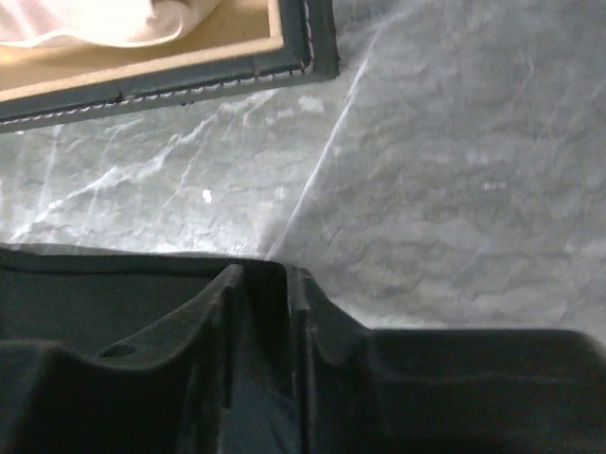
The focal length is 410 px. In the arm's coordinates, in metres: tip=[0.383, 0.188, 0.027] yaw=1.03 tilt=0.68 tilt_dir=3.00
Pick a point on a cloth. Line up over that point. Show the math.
Cloth: at (15, 23)
Going straight down, the gripper lands at: (279, 264)
Error right in the picture ~ -0.078 m
Error up in the picture ~ 0.085 m
Picture right, in the arm's axes = (cos(yaw), sin(yaw)) = (cos(1.03), sin(1.03)) = (0.515, 0.857)
Picture up, in the arm's axes = (-sin(yaw), cos(yaw)) = (-0.857, 0.515)
Move = error right * picture right + error up * picture up = -0.078 * (0.515, 0.857) + 0.085 * (-0.857, 0.515) = (-0.113, -0.023) m
Target = tip + move = (0.383, 0.188) + (-0.113, -0.023) = (0.270, 0.165) m
Length of the move = sqrt((-0.113)**2 + (-0.023)**2) = 0.115 m
Lined up to begin with (within 0.02 m)? 0.115 >= 0.02, so no
